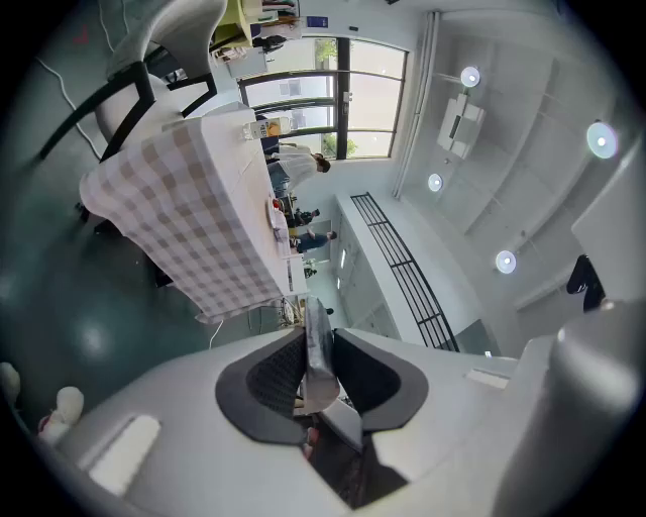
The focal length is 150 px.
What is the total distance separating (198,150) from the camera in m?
0.196

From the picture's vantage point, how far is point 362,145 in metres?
4.043

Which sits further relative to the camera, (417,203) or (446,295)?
(417,203)

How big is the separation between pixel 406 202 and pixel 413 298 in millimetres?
3577

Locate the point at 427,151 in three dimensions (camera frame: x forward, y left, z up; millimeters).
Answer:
(3596, -3173, 3167)

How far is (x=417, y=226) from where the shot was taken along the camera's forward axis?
171.02 inches

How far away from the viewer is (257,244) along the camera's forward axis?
17.61 inches

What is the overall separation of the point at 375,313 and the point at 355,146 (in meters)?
4.988

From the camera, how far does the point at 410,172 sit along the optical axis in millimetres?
4499

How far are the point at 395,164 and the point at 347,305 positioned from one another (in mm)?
5524

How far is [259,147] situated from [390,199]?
214.78 inches

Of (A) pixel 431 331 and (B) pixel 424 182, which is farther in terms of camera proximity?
(B) pixel 424 182

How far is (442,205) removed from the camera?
3864mm

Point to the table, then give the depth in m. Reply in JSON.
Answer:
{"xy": [193, 217], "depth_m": 0.284}

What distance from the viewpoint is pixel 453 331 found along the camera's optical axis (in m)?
2.644

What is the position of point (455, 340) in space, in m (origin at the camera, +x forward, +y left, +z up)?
(2.514, -2.960, -1.916)

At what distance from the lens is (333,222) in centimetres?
597.1

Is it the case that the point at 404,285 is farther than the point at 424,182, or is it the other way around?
the point at 424,182
